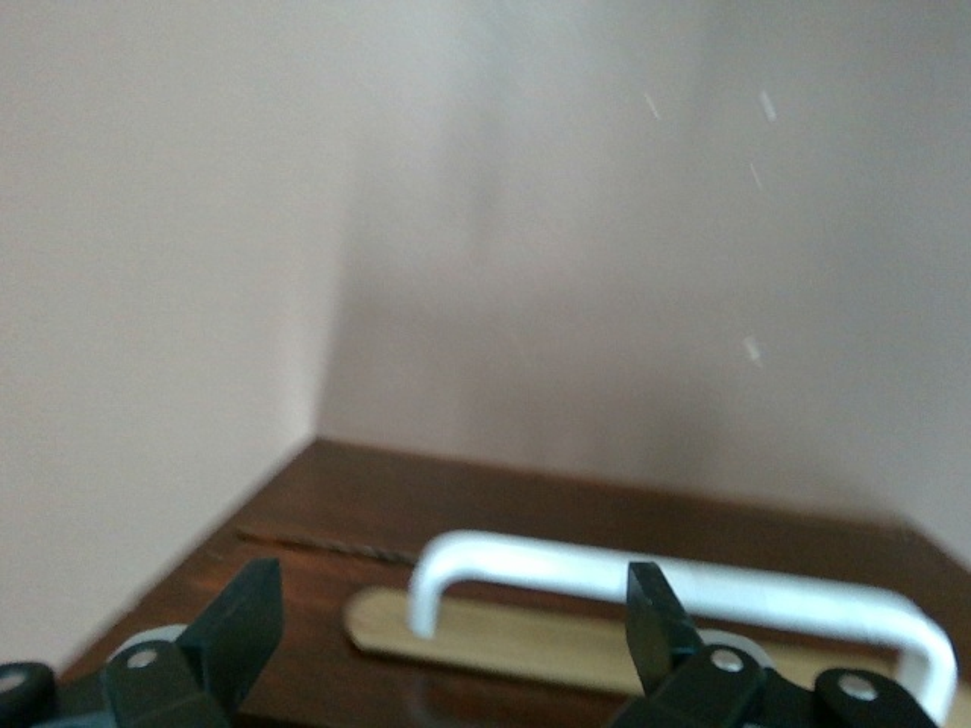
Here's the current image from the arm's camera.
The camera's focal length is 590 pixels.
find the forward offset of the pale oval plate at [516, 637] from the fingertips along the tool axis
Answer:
It's 1.1 inches.
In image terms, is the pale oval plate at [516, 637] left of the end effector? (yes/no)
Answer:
No.
